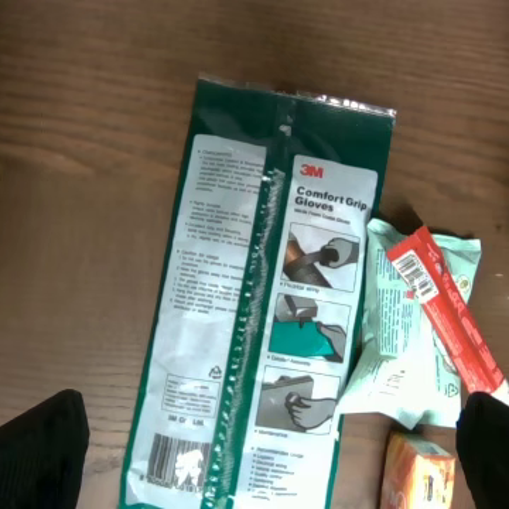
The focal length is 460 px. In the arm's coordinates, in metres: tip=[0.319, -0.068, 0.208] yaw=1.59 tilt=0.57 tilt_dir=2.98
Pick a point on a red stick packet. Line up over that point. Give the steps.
Red stick packet: at (414, 255)
Spot straight below the gripper: (231, 340)
Gap right in the picture: about 0.111 m
Gap up in the picture: about 0.054 m
Picture right, in the arm's axes = (cos(yaw), sin(yaw)) = (cos(1.59), sin(1.59)) = (-0.019, 1.000)
Picture up, in the arm's axes = (-sin(yaw), cos(yaw)) = (-1.000, -0.019)
Move = gap right * picture right + gap up * picture up = 0.111 * (-0.019, 1.000) + 0.054 * (-1.000, -0.019) = (-0.056, 0.110) m
Goal = tip + move = (0.319, -0.068) + (-0.056, 0.110) = (0.263, 0.042) m
Distance to move = sqrt((-0.056)^2 + 0.110^2) = 0.123 m
Lined up before the move (within 0.02 m)? 0.123 >= 0.02, so no
